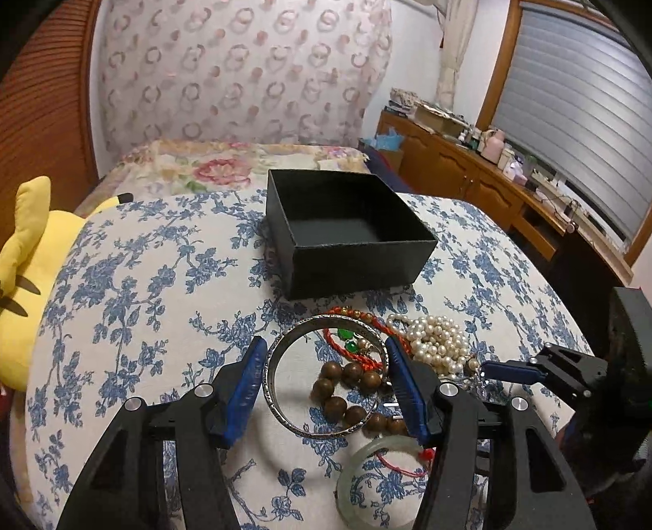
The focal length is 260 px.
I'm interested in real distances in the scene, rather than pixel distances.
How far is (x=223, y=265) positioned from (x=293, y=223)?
0.311 feet

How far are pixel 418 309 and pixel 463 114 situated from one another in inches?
85.54

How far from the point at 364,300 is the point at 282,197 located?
137 millimetres

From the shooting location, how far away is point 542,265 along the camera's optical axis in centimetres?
97.7

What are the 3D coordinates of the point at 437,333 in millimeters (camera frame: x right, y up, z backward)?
(89, -54, -185)

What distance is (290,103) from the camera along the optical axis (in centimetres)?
171.2

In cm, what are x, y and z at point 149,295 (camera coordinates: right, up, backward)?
(-14.7, -2.3, -17.4)

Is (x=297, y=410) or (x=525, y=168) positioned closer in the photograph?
(x=297, y=410)

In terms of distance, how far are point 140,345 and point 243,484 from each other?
0.119 metres

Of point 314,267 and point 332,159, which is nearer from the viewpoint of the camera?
point 314,267

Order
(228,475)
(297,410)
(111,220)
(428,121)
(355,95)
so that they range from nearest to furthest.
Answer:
1. (228,475)
2. (297,410)
3. (111,220)
4. (428,121)
5. (355,95)

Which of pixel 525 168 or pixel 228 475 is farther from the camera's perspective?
pixel 525 168

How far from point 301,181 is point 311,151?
3.742ft

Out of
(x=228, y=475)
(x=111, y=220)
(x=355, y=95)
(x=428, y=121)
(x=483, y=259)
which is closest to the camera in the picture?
(x=228, y=475)

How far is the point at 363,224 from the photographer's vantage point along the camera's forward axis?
0.303 metres

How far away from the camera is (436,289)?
0.248m

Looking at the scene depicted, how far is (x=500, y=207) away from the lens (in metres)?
1.141

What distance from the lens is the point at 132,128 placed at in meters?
1.322

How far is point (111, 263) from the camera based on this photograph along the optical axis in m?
0.185

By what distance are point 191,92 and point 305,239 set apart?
6.323ft

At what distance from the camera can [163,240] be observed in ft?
0.730

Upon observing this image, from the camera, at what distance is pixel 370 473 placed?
0.377 feet

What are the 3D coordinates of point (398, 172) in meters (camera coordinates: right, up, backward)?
(0.580, 0.749, -1.902)
